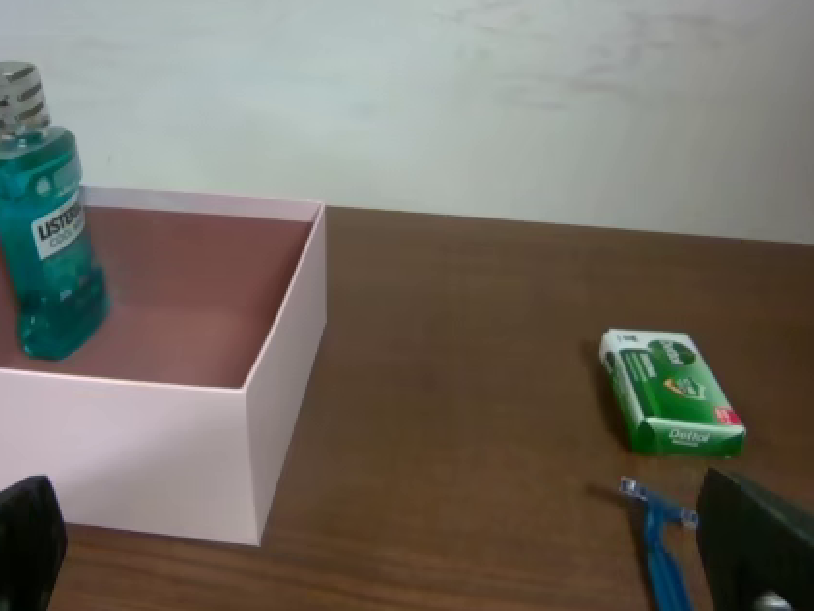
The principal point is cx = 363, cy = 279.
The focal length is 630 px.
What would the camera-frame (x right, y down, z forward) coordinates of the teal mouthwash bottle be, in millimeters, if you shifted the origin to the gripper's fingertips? [-183, -96, 246]
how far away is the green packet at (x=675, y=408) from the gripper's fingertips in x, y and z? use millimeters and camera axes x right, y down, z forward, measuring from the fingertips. [170, 35, 245]
